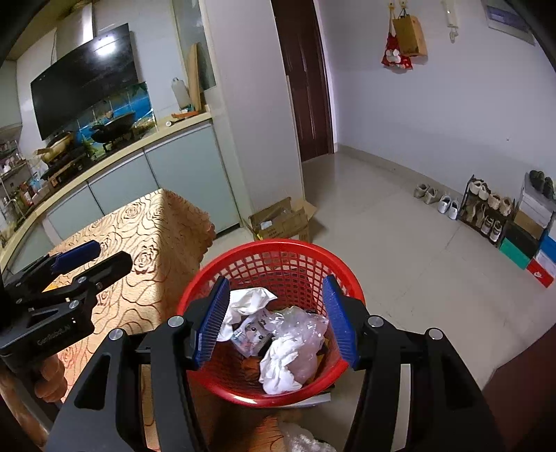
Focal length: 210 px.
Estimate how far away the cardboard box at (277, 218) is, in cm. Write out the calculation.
Actual span ≈ 29.8 cm
Opposite edges: (249, 217), (309, 220)
Span in the image = √((309 - 249)² + (220 - 217)²) = 60 px
Depth = focal length × actual span / span in the image = 210 × 29.8 / 60 = 104.3 cm
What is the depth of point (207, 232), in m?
0.657
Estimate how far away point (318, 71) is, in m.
1.651
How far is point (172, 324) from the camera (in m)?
0.073
